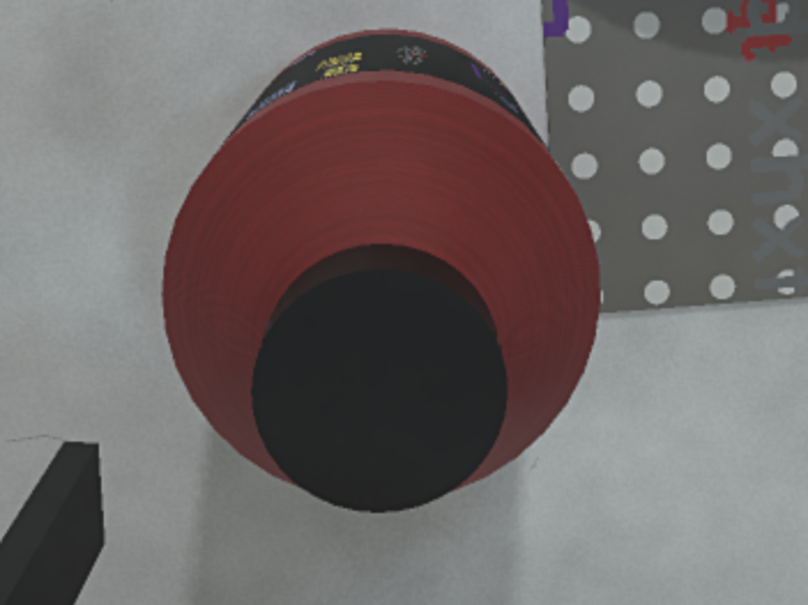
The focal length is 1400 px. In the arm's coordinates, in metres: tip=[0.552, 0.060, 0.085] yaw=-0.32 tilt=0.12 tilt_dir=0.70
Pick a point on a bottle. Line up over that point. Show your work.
Bottle: pixel (380, 277)
Where the gripper would land: (463, 400)
Offset right in the image ≈ -0.010 m
Offset up in the image ≈ 0.015 m
Image right, in the arm's axes = (cos(yaw), sin(yaw)) = (cos(-0.32), sin(-0.32)) = (0.949, -0.315)
Image up, in the arm's axes = (-sin(yaw), cos(yaw)) = (0.315, 0.949)
Move = offset right · image right + offset up · image up = -0.010 · (0.949, -0.315) + 0.015 · (0.315, 0.949) = (-0.005, 0.017) m
Goal = tip + move = (0.552, 0.060) + (-0.005, 0.017) = (0.547, 0.077) m
Distance to move = √((-0.005)² + 0.017²) = 0.018 m
Lined up to begin with (within 0.02 m)? 0.018 < 0.02, so yes
